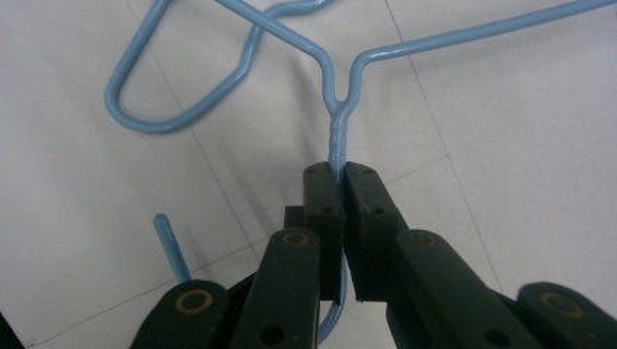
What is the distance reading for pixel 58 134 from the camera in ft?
0.41

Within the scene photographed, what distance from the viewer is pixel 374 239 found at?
7.3cm

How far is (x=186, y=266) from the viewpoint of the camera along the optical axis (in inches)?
5.34

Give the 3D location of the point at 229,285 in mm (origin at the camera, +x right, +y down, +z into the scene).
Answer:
(-34, 48, 138)

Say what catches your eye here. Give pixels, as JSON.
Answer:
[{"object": "blue wire hanger", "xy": [342, 121]}]

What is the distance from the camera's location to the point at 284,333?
0.05 meters

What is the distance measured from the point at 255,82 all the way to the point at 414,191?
0.08m

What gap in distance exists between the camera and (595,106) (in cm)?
13.4

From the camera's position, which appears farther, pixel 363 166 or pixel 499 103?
pixel 499 103

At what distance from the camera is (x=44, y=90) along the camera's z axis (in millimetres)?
122

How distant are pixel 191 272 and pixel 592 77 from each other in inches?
7.47

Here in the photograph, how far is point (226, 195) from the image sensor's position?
132mm

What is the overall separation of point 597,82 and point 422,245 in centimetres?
13.0

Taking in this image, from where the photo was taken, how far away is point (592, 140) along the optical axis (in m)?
0.14

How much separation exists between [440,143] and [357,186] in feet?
0.22

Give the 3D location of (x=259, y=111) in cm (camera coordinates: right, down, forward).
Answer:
(-1.9, -2.6, 12.8)
